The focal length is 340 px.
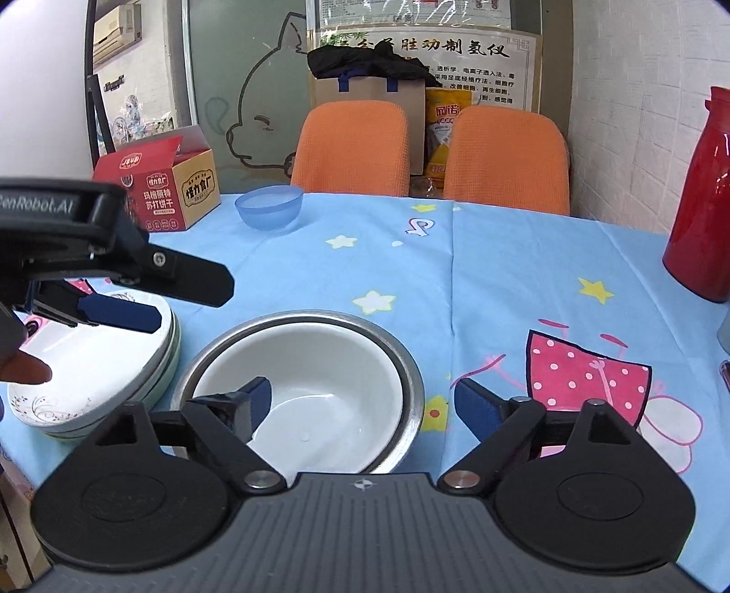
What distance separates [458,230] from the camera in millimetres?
436

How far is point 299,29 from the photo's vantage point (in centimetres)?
112.3

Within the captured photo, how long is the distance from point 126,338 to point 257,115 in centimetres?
149.2

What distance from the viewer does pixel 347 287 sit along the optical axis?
13.27 inches

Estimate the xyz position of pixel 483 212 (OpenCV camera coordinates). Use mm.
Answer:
(179, -130, 486)

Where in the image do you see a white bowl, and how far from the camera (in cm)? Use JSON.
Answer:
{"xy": [315, 365], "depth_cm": 22.1}

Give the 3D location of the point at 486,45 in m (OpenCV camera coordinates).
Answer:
(0.462, -0.964, 0.980)

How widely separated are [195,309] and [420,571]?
33.0cm

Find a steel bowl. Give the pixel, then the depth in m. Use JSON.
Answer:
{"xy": [404, 361], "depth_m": 0.193}

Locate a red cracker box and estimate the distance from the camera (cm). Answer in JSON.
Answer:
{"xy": [169, 192], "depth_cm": 44.7}

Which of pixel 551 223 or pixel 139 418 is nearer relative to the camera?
pixel 139 418

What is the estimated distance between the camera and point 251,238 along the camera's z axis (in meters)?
0.44

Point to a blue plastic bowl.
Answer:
[269,208]

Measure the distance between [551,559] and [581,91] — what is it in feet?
4.53

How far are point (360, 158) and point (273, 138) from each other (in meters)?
0.79

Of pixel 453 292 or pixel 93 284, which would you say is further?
pixel 93 284

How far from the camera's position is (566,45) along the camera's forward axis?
866 mm

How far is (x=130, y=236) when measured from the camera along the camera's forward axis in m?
0.09

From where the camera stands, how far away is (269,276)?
0.36m

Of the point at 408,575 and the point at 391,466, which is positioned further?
the point at 391,466

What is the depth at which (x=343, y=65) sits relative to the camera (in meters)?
1.02
